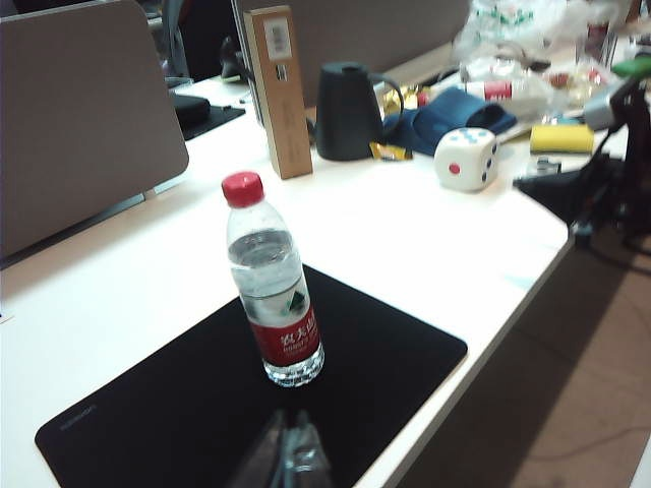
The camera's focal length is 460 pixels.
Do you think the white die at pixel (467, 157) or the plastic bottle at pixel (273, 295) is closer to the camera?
That would be the plastic bottle.
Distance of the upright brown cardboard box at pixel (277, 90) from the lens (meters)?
That's 0.812m.
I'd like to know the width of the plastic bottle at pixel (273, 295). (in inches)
I'd put it at 2.3in.
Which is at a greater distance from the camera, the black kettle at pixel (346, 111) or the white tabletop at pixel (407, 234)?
The black kettle lies farther out.
